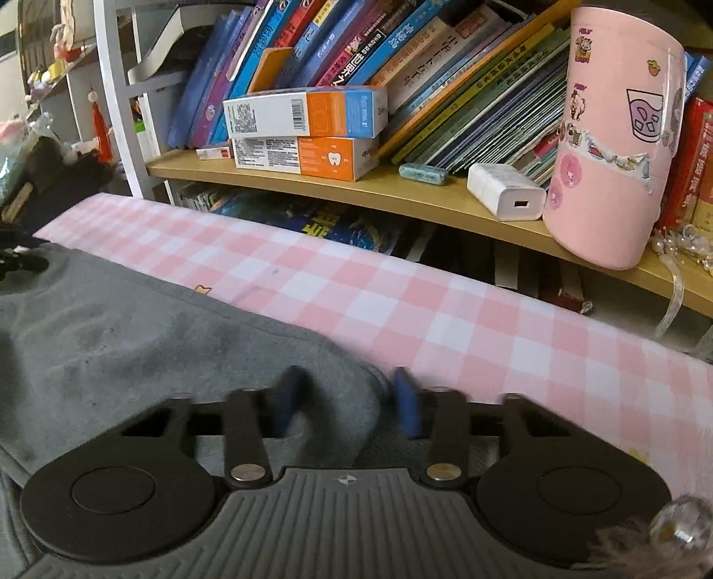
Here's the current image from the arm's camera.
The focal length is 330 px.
In the depth comparison of the pink sticker-covered can @ (611, 147) and point (414, 74), the closer one is the pink sticker-covered can @ (611, 147).
The checked table @ (490, 321) is at a depth of 0.197 m.
Depth comparison of point (126, 198) and point (510, 130): the farther is point (126, 198).
Looking at point (186, 218) and point (588, 406), the one further back is point (186, 218).
The estimated distance from point (588, 406) to the pink sticker-covered can @ (611, 147) is 0.146 m.
The estimated depth of point (585, 370) from the camera is 0.159 m.
